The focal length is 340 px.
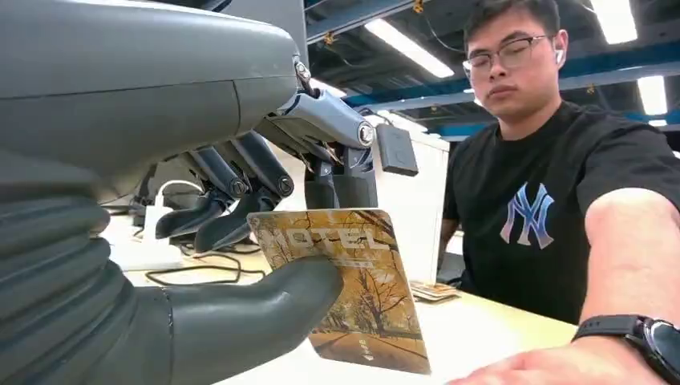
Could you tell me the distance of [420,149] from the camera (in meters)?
0.569
